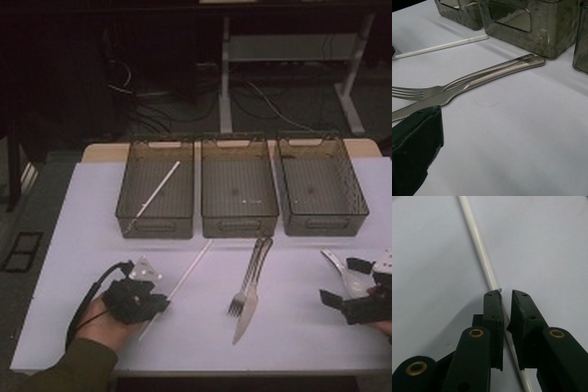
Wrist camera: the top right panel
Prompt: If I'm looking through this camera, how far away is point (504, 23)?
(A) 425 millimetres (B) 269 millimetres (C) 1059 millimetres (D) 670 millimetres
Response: (B)

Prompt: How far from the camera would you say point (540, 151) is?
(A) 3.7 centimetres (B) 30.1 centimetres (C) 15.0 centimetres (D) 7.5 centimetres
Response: (C)

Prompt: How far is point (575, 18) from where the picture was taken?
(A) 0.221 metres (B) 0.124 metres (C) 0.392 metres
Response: (A)

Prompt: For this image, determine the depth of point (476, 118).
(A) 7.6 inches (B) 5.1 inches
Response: (A)

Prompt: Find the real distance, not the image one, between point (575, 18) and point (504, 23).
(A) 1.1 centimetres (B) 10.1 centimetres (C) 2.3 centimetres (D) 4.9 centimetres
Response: (B)

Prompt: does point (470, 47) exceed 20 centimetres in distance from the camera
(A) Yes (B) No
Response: (A)

